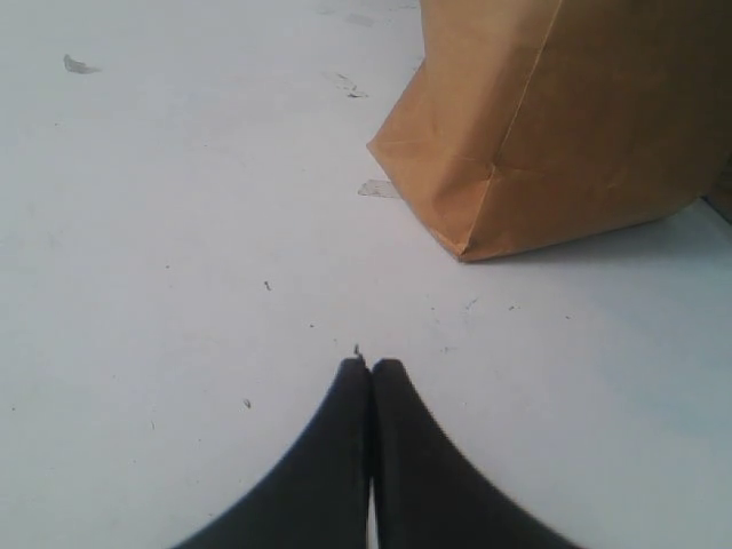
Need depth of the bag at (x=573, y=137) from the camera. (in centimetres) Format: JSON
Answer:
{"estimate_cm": 31.9}
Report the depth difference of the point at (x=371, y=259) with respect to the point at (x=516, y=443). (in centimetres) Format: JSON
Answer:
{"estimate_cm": 7.7}
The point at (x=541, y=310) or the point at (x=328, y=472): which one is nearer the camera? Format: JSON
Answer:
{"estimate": "point at (x=328, y=472)"}
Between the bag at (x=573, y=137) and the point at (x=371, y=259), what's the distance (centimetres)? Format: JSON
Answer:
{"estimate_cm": 13.6}
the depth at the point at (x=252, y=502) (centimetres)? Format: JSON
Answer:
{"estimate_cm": 6.9}
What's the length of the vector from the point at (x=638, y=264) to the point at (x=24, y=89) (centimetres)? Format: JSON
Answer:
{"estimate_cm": 45.7}
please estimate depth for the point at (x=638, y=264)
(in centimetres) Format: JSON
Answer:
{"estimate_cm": 39.8}
